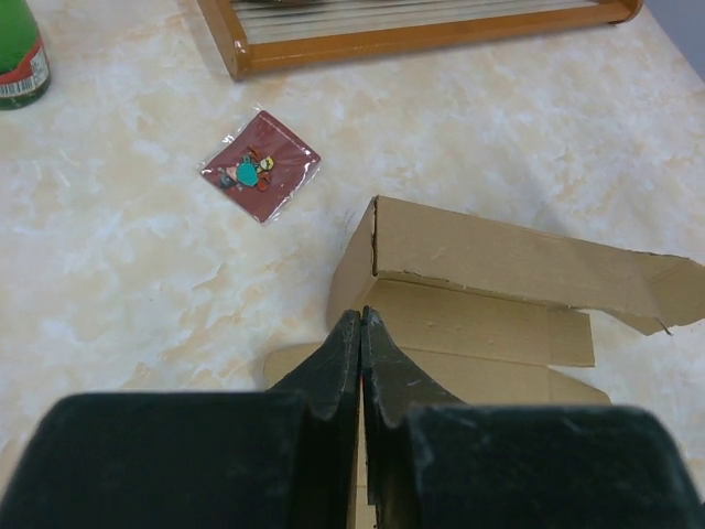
Would nudging the camera rightward bring the green bottle at x=23, y=57 closer to the middle of the view? no
To centre the green bottle at x=23, y=57 in the next shot, should the wrist yaw right or left? left
